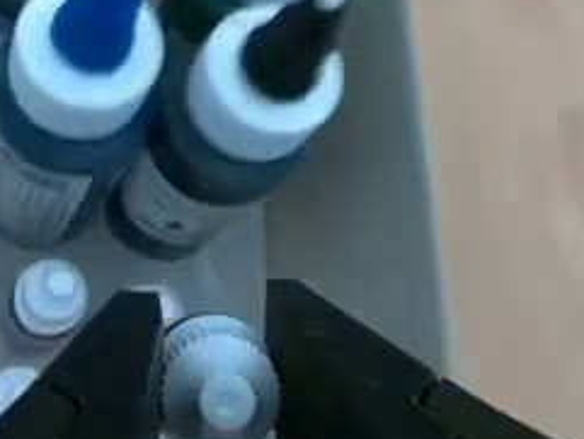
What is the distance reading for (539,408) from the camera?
0.271m

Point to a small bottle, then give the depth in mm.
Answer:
(219, 389), 87 mm

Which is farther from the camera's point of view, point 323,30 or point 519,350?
point 519,350

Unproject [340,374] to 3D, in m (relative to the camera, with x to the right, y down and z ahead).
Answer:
(0.004, 0.015, 0.077)

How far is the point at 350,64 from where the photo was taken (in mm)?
203

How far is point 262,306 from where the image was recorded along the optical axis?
0.237 metres

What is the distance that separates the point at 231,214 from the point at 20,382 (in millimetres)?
61

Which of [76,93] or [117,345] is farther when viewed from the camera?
[76,93]

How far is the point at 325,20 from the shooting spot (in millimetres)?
137

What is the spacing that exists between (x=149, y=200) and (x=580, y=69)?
197mm

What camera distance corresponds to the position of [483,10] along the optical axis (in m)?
0.306

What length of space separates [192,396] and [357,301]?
115mm

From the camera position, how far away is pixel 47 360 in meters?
0.208

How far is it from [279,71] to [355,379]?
0.077 metres

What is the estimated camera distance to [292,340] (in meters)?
0.087

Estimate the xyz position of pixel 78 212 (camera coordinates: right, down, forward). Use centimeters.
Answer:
(-5.2, -0.2, 18.7)

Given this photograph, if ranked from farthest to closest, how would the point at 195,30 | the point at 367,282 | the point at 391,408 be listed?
1. the point at 367,282
2. the point at 195,30
3. the point at 391,408

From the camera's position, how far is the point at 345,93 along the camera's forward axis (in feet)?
0.673
